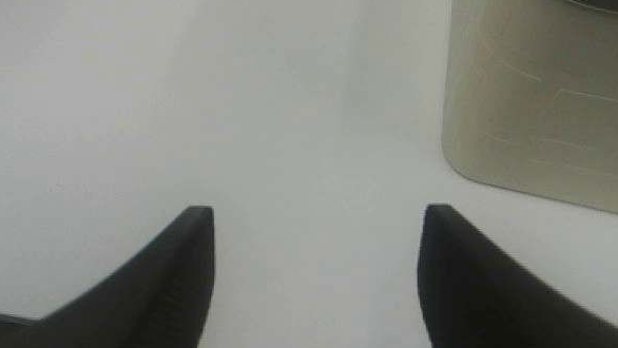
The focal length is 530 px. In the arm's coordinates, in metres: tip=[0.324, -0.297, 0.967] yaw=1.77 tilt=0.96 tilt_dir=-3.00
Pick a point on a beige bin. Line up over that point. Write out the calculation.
Beige bin: pixel (549, 83)
Where the gripper would land: below the picture
Gap right in the picture ≈ 0.154 m
Gap up in the picture ≈ 0.144 m
Picture right, in the arm's axes = (cos(yaw), sin(yaw)) = (cos(1.77), sin(1.77)) = (-0.198, 0.980)
Picture up, in the arm's axes = (-sin(yaw), cos(yaw)) = (-0.980, -0.198)
Move = gap right × picture right + gap up × picture up = 0.154 × (-0.198, 0.980) + 0.144 × (-0.980, -0.198) = (-0.172, 0.122) m
Goal = tip + move = (0.324, -0.297) + (-0.172, 0.122) = (0.152, -0.175) m
Distance to move = √((-0.172)² + 0.122²) = 0.211 m
Lined up to begin with (within 0.02 m)? 0.211 ≥ 0.02, so no
